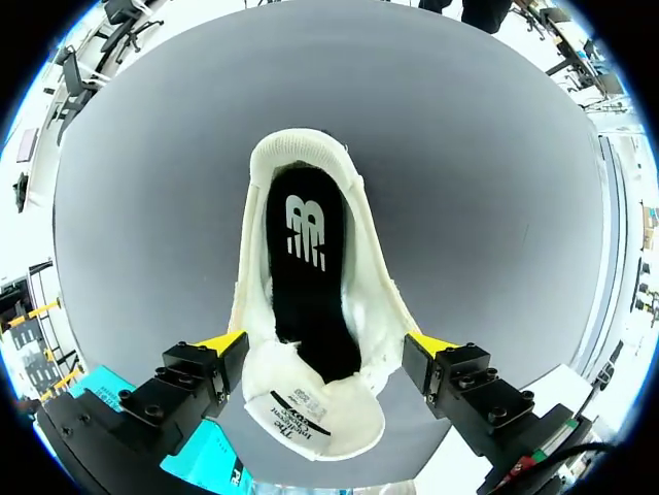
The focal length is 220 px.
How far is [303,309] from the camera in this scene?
17.4 cm

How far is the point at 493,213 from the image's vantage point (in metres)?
0.197

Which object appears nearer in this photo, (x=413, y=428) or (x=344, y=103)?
(x=344, y=103)

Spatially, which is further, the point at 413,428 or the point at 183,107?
the point at 413,428

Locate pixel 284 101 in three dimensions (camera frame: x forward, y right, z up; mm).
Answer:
(186, -45, 159)

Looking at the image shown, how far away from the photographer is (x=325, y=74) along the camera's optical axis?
0.180 metres

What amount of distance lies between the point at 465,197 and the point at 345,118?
15.2 centimetres

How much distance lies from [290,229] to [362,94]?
0.163 meters

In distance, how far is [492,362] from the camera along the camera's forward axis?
0.740 ft

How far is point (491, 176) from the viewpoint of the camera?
19.1 centimetres

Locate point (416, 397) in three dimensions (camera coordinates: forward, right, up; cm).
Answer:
(23.3, 12.2, -19.8)

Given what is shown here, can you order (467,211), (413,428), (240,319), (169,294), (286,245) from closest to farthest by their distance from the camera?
(240,319) < (286,245) < (467,211) < (169,294) < (413,428)

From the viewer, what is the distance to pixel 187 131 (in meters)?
0.190

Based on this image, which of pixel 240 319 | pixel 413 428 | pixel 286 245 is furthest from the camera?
pixel 413 428

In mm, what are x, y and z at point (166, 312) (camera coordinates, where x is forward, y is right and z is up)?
(223, -214, -80)

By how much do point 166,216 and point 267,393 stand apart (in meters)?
0.227

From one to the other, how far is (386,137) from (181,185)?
229 mm

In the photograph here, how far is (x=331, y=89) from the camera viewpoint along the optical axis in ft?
0.600

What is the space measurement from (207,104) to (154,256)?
0.649ft

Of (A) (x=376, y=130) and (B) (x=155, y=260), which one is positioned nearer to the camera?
(A) (x=376, y=130)

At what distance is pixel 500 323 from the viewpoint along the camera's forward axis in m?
0.216

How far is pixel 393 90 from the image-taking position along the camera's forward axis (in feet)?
0.593

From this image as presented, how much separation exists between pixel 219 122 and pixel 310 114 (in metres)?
0.103
